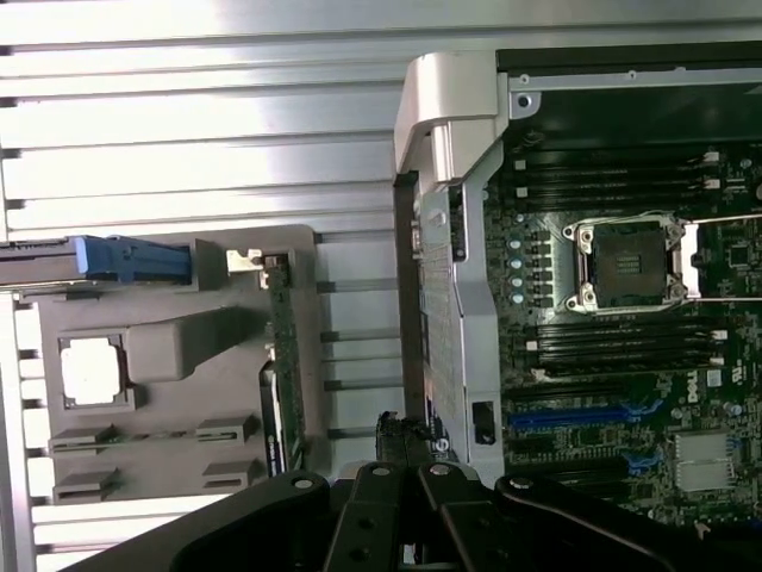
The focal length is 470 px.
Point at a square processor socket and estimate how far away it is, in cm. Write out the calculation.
Position in the image: (628, 255)
Edges: (576, 265), (679, 262)
Span in the image = sqrt((679 - 576)**2 + (265 - 262)**2) = 103 px
True span ~ 8.1 cm
Depth = focal length * true span / span in the image = 470 * 8.1 / 103 = 37.0 cm
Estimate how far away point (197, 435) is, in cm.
35.2
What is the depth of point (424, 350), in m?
0.354
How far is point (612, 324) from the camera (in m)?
0.365
